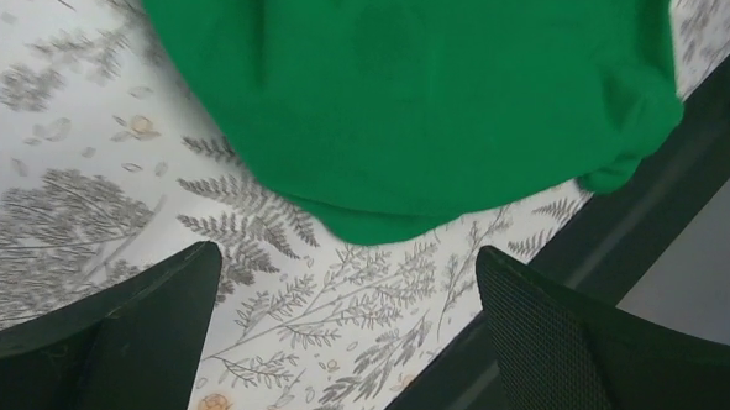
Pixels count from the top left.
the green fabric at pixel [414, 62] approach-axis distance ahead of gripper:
12.6 centimetres
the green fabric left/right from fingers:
right 3.4 centimetres
